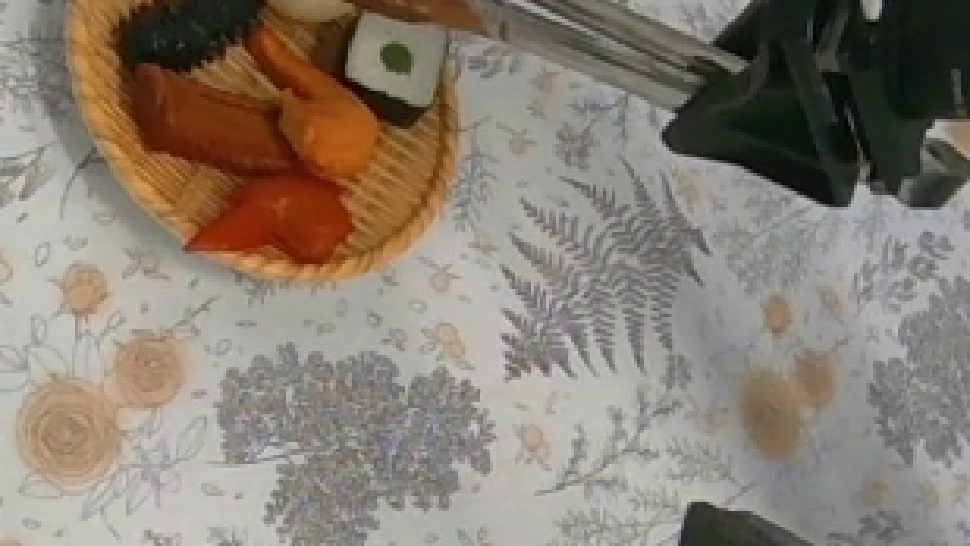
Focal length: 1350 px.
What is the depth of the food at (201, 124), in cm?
54.6
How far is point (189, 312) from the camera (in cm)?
52.9
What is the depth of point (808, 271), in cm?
71.8
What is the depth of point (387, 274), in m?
0.58
